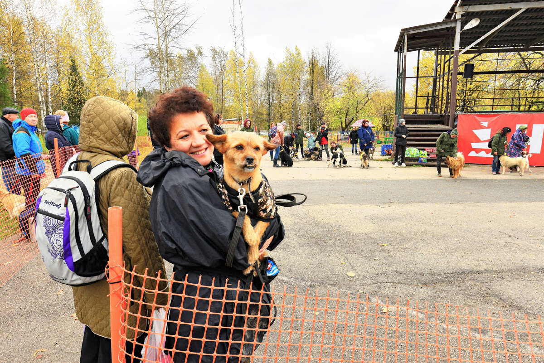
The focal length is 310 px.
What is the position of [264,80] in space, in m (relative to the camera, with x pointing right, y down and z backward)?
(-1.40, -17.71, -54.31)

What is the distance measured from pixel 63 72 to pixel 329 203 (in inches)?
1169

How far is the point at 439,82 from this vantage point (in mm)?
18562

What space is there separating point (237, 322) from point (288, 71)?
4793 cm

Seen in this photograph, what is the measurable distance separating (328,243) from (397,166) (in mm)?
10354

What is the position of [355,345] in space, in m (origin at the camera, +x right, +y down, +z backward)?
(0.77, 1.51, -2.84)

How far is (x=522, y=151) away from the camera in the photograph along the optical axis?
1228 cm

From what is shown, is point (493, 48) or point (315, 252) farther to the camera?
point (493, 48)

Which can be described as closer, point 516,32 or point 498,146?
point 498,146

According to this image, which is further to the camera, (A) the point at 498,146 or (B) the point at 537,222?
(A) the point at 498,146

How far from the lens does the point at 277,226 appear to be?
180 centimetres

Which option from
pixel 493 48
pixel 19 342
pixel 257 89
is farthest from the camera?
pixel 257 89

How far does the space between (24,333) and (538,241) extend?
735cm

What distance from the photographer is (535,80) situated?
74.5 ft

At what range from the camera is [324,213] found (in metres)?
7.07

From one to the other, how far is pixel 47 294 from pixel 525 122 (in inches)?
665

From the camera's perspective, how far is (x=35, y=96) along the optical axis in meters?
31.3

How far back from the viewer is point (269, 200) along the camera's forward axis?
1.73 m

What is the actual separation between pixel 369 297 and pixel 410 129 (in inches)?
551

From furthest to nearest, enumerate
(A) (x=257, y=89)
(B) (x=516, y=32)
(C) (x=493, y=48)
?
(A) (x=257, y=89) > (C) (x=493, y=48) > (B) (x=516, y=32)

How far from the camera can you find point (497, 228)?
5.93 metres

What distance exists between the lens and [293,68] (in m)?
45.8

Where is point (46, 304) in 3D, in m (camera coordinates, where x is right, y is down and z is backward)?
(-2.63, 1.43, -3.59)
